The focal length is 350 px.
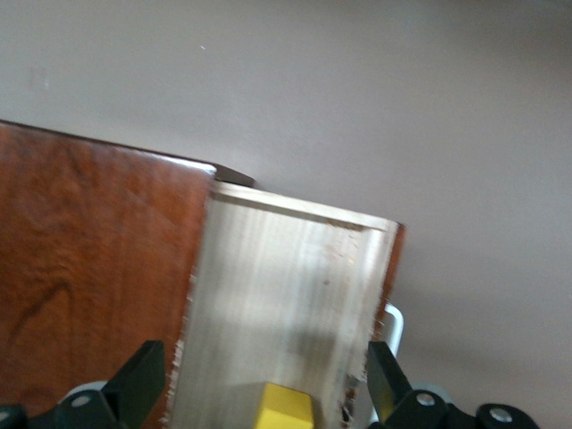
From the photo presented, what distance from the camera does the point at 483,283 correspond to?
46.8 centimetres

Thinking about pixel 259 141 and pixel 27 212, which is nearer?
pixel 27 212

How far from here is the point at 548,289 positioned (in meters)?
0.466

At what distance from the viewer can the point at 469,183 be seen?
462 mm

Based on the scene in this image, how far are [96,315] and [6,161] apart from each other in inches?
5.41

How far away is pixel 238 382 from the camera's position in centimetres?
36.7

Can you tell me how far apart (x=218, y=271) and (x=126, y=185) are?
133mm

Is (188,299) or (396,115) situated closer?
(188,299)

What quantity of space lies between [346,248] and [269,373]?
156 millimetres

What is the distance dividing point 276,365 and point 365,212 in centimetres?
22.7

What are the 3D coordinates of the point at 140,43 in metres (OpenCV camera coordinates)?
(-0.200, -0.237, 0.465)

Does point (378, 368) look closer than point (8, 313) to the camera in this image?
Yes

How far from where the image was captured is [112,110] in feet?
1.545

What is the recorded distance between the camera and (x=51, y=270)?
0.885 feet

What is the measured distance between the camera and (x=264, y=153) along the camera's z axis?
469 millimetres

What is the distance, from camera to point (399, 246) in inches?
11.38

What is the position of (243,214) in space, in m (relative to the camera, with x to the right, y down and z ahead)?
(-0.046, -0.003, 0.351)

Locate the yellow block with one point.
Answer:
[288, 407]
